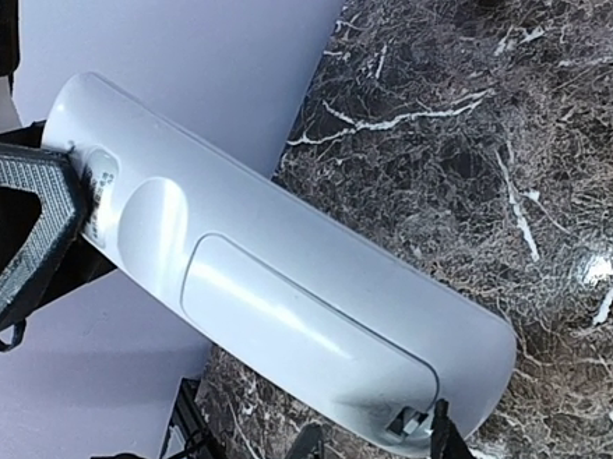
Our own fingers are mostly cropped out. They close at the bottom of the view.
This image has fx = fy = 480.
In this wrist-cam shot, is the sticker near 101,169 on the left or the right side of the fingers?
Left.
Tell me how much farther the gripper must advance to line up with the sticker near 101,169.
0.037 metres.
